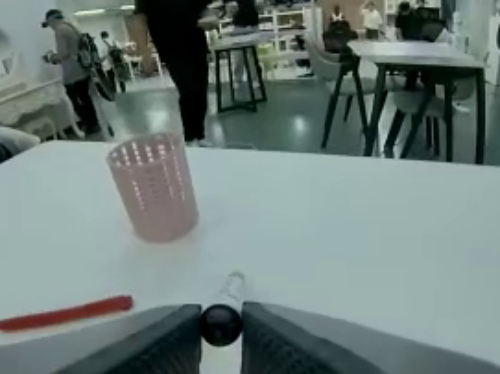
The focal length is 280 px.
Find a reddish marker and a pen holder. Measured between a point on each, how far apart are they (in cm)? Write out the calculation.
Reddish marker: at (120, 304), depth ≈ 22.7 cm
Pen holder: at (148, 166), depth ≈ 27.4 cm
Difference in the image plane ≈ 12.5 cm
Depth difference = 27.4 − 22.7 = 4.7 cm
Straight-line distance = √(difference in the image plane² + depth difference²) = √(12.5² + 4.7²) = 13.4 cm
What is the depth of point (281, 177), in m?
0.395
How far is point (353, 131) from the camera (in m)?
2.271
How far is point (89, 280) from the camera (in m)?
0.267
